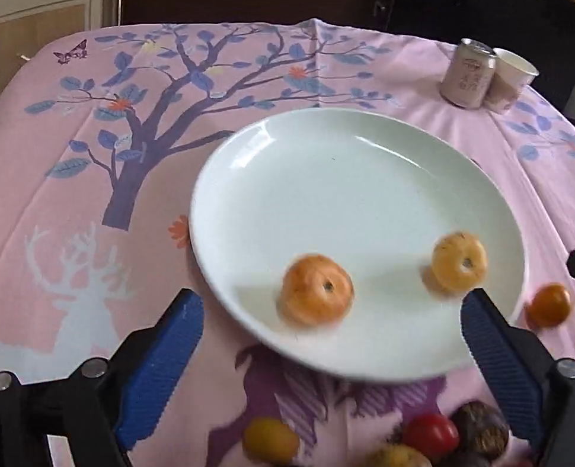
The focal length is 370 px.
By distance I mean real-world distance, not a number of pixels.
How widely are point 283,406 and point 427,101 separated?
0.419 meters

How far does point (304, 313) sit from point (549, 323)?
0.193 meters

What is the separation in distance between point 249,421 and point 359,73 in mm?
447

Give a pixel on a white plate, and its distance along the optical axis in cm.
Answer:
(337, 176), 31.6 cm

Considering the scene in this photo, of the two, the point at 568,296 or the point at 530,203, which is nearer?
the point at 568,296

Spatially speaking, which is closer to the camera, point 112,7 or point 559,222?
point 559,222

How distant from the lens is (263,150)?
30.3cm

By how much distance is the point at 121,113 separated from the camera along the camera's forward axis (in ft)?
1.158

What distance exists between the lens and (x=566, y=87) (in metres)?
1.149

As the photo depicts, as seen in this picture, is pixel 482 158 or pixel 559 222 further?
pixel 482 158

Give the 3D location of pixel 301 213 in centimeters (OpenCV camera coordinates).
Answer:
(1.1, -1.6, 28.7)

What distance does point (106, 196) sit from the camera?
279 mm

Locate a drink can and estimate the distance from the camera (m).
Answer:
(469, 72), 0.408 m

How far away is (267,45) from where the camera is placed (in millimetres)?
483

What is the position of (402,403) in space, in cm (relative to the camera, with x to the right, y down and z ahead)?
(6.8, 10.8, 20.2)

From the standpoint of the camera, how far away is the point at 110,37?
464 mm

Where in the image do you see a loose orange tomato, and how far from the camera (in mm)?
[549, 306], 223 mm

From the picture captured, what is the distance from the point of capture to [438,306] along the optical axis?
0.240m

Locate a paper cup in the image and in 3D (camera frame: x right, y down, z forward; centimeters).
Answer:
(512, 78), at (31.0, -21.3, 40.3)

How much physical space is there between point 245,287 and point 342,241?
8.6 cm

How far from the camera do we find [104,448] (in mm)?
54
